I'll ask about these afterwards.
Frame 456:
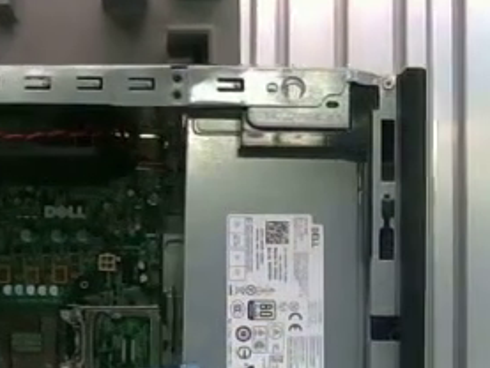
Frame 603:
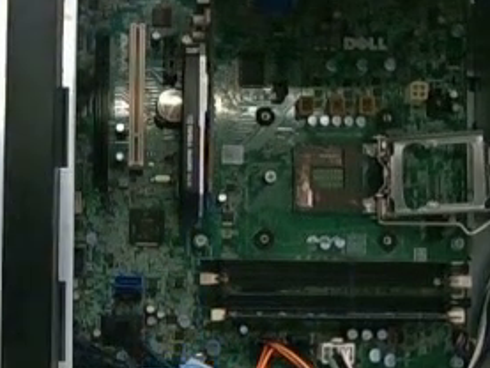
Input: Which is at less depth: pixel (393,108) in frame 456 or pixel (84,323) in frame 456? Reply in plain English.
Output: Pixel (393,108) in frame 456, by the look of it.
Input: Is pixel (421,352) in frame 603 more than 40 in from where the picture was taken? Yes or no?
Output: no
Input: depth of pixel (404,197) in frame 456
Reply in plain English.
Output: I'd say 12.2 in.
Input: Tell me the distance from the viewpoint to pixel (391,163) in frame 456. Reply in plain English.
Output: Looks like 12.4 in.
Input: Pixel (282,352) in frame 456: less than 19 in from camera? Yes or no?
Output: yes
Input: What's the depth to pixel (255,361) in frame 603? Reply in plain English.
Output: The depth is 16.2 in.
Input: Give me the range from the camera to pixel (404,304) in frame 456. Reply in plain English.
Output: Estimated at 11.9 in.
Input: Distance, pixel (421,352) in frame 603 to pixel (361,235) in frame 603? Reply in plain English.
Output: 3.1 in
